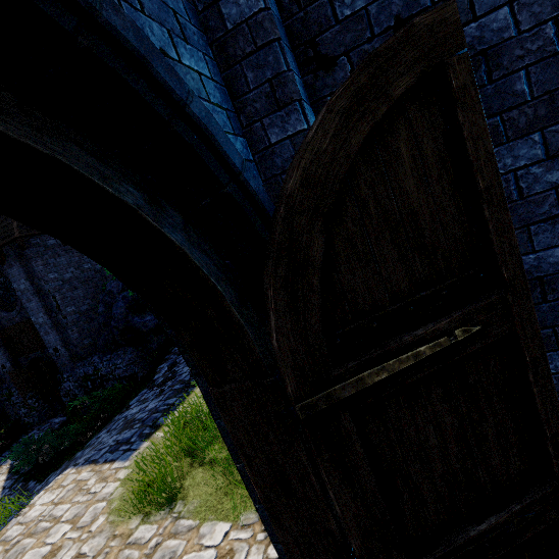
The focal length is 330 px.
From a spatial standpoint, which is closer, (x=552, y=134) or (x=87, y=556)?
(x=552, y=134)

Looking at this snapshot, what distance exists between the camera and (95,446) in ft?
25.8

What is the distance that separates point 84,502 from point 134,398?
16.0 ft

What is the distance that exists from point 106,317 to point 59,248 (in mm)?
3905

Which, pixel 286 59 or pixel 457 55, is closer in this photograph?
pixel 457 55

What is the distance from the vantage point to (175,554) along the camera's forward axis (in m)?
3.64

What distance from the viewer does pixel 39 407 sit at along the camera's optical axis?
15.3 metres

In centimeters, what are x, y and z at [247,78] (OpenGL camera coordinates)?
(-21, 133, -215)

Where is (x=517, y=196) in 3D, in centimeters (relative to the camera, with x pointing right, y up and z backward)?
(157, 55, -208)

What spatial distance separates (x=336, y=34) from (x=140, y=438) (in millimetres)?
7262

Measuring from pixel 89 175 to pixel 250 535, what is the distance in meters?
3.89

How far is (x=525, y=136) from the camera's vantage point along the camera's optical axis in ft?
6.50

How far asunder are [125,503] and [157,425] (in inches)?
82.1

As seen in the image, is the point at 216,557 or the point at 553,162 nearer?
the point at 553,162

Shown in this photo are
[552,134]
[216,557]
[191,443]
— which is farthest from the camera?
[191,443]

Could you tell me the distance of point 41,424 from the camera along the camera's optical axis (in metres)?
14.9

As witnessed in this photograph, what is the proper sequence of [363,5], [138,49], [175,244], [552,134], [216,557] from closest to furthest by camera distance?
[138,49]
[175,244]
[552,134]
[363,5]
[216,557]

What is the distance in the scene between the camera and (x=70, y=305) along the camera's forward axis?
1390 centimetres

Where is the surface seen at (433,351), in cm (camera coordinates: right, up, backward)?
(75, -35, -156)

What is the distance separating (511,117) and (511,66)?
11.3 inches

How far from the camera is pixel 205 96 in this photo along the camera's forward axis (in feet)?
6.26

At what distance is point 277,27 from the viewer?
2063 millimetres

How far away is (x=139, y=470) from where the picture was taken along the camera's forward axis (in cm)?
526
